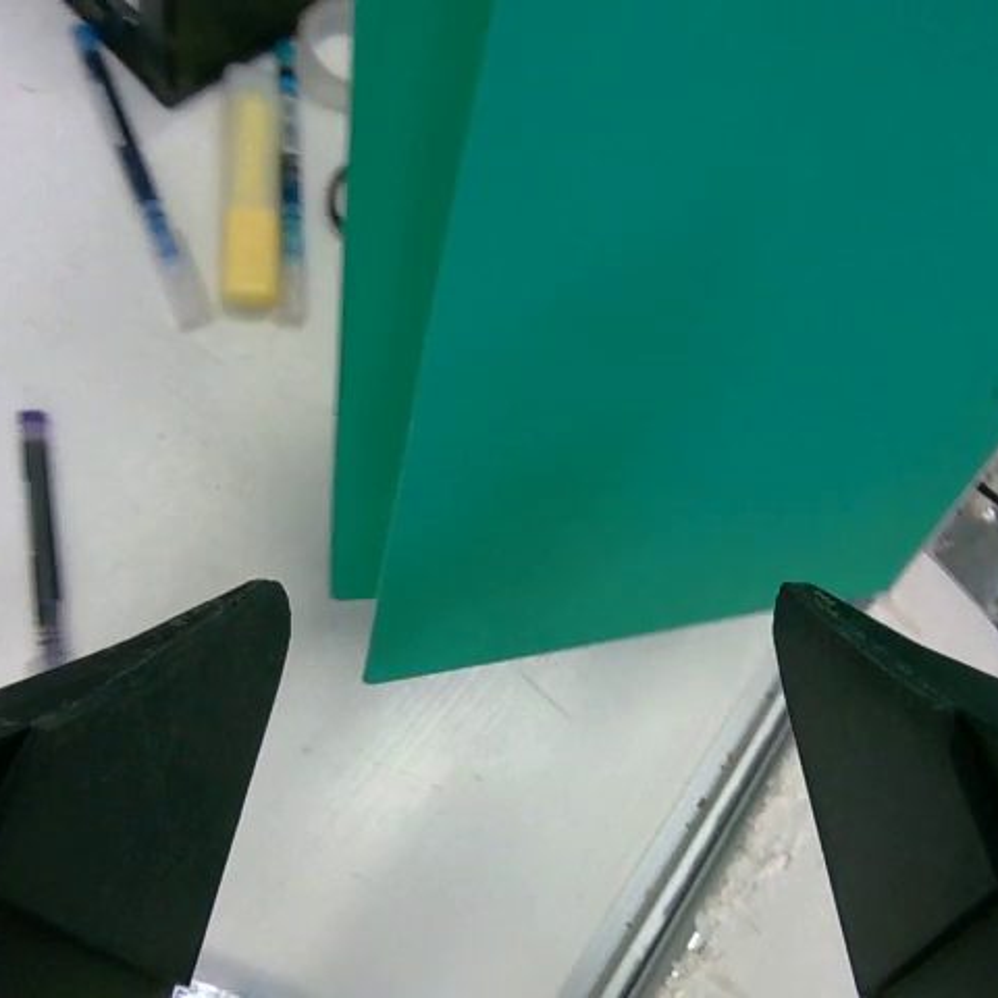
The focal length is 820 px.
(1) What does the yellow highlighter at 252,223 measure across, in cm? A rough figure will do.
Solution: 2 centimeters.
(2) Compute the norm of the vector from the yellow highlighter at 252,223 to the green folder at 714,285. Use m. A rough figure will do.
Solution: 0.25 meters.
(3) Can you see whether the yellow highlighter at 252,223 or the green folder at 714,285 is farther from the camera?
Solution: The yellow highlighter.
